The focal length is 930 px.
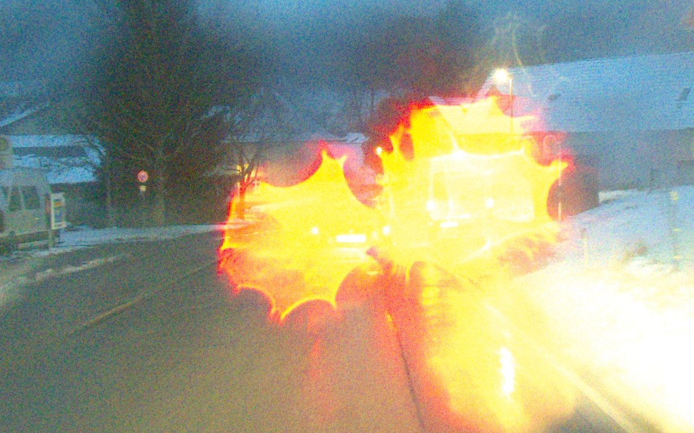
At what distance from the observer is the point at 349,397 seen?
7446 millimetres

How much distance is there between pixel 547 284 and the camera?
45.6 ft

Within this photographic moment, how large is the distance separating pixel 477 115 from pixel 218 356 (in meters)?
65.4

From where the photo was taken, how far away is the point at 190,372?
28.6 ft

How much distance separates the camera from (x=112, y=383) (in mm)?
8642

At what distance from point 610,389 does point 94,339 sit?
277 inches

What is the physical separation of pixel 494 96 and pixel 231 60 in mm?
34090

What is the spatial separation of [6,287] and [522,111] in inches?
2182

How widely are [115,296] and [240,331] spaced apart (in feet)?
20.8

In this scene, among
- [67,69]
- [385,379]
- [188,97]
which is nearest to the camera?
[385,379]

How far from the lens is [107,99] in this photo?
1436 inches

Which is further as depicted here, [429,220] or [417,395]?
[429,220]

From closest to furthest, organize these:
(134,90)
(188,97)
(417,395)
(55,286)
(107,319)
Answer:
(417,395) → (107,319) → (55,286) → (134,90) → (188,97)

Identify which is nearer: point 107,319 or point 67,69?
point 107,319

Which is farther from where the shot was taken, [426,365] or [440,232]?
[440,232]

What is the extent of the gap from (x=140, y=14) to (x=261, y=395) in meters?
31.1

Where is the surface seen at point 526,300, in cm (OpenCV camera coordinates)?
(247, 109, 1266)

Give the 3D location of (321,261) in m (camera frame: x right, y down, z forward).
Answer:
(-0.45, 0.75, 16.34)

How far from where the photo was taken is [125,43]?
4045cm

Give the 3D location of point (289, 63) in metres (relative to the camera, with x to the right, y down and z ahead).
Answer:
(-2.68, -6.82, 43.41)

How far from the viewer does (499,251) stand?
80.1ft

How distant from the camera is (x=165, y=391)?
316 inches

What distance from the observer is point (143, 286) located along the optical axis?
19.1m
